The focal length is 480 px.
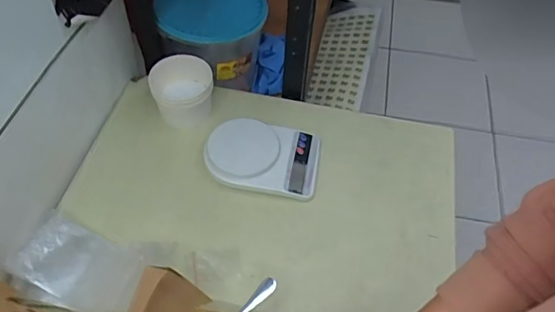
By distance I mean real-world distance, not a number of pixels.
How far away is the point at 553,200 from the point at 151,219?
0.515m

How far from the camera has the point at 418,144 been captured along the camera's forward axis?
0.791 meters

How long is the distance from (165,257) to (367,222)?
30.2 centimetres

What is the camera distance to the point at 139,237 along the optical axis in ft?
2.266

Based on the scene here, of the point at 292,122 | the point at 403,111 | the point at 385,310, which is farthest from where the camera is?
the point at 403,111

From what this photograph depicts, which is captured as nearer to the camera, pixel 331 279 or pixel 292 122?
pixel 331 279

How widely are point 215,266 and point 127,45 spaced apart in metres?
0.411

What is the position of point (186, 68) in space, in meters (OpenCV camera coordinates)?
(-0.155, -0.150, 0.815)

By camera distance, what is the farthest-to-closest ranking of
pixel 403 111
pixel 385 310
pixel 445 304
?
pixel 403 111
pixel 385 310
pixel 445 304

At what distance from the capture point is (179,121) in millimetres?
789

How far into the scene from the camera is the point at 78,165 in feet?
2.628

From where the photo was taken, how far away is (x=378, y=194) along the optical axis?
74.8 centimetres

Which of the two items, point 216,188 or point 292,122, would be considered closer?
point 216,188

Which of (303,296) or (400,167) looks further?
(400,167)

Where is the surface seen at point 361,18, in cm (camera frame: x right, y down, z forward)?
(24.6, -40.4, 142.6)

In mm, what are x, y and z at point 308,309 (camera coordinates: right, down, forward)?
(41, 206, 645)

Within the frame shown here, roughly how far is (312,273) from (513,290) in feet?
1.015

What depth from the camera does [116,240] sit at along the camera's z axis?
694 millimetres

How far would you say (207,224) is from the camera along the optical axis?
704mm

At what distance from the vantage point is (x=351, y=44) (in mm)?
1392

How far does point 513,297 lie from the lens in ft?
1.337

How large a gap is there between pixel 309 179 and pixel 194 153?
18.7cm

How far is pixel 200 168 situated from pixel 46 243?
0.241m
